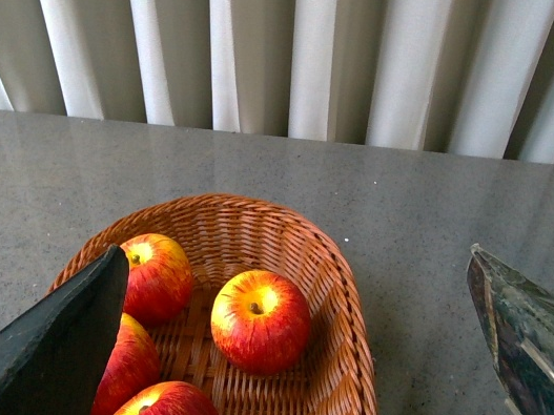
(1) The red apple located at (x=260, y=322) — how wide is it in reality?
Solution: 0.07 m.
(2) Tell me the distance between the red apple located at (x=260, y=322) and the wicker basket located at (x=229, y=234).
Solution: 0.15 m.
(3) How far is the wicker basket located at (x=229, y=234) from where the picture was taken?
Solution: 0.42 m.
